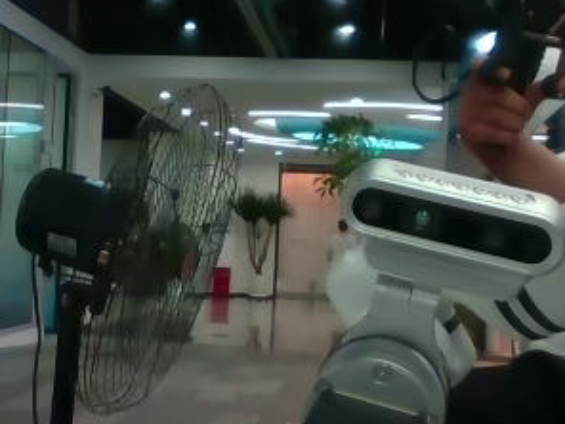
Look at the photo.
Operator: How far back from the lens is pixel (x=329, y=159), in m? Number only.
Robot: 8.19
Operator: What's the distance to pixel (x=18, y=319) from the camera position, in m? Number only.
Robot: 7.67
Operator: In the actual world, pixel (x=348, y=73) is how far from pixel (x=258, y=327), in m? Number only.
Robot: 1.89
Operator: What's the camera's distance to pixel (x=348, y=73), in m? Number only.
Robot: 8.24
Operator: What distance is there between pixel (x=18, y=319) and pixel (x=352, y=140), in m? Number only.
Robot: 2.62
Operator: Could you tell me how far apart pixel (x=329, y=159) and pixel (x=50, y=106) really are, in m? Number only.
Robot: 1.98
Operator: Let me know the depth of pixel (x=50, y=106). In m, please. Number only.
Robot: 7.98
